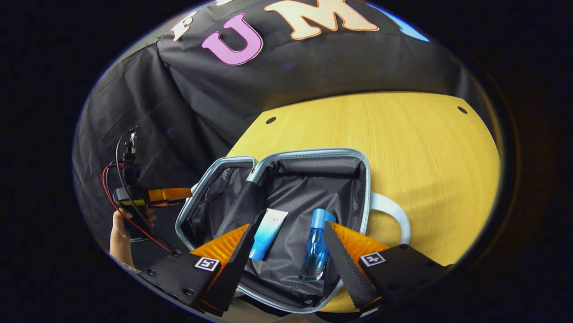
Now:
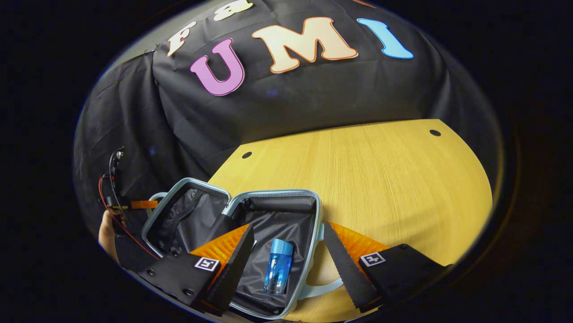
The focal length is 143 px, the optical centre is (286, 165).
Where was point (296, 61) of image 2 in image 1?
[317, 29]
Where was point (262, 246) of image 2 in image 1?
[295, 220]
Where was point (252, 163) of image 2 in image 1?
[277, 128]
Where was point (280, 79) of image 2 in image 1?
[302, 44]
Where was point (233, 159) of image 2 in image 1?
[255, 125]
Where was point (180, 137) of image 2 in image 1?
[198, 111]
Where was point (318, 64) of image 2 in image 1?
[341, 33]
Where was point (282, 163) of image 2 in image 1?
[312, 126]
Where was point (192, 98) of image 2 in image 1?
[208, 71]
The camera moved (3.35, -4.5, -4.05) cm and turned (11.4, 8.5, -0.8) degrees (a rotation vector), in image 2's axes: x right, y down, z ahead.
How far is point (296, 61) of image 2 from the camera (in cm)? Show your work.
In image 1: (317, 29)
Lens distortion: too large to triangulate
Depth ≈ 42.4 cm
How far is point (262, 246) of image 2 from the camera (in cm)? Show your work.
In image 1: (295, 220)
Lens distortion: too large to triangulate
Depth ≈ 27.4 cm
